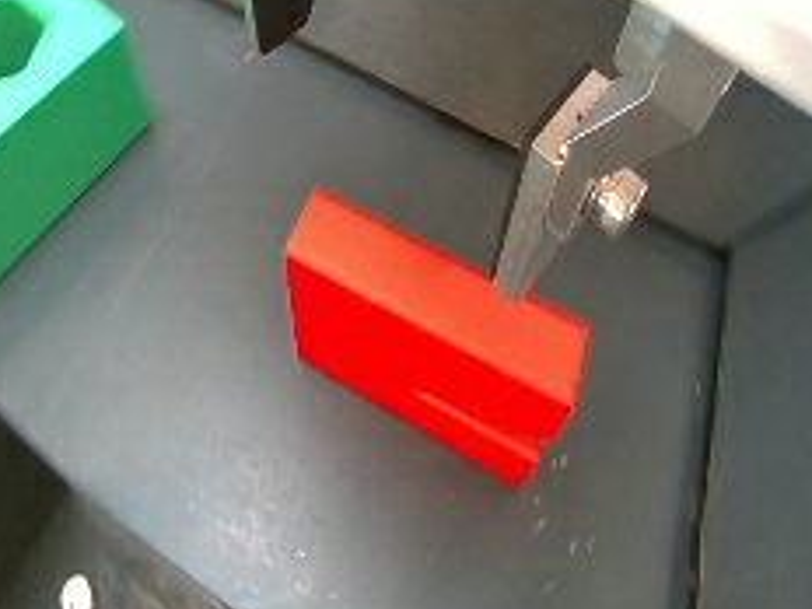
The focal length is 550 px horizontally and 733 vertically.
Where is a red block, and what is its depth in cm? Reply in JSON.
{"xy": [421, 334], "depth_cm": 18.0}
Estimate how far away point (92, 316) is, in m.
0.245
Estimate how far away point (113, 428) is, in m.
0.223
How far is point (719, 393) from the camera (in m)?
0.224
